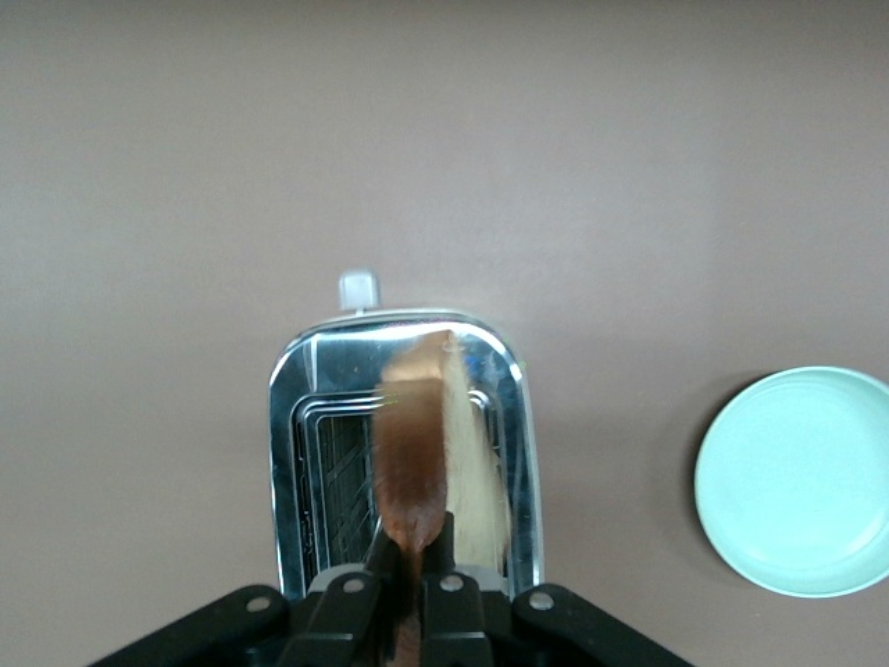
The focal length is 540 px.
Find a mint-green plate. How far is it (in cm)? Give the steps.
Pixel: (799, 480)
Endpoints: (791, 370), (791, 595)
Size in pixels = 595 - 370 = 225 px
Real size ≈ 19.5 cm
Distance = focal length * real size / size in pixels = 540 * 19.5 / 225 = 46.8 cm
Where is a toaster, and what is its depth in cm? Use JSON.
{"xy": [295, 459], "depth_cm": 30.4}
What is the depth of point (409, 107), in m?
0.48
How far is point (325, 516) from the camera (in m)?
0.31
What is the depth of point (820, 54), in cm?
46.0
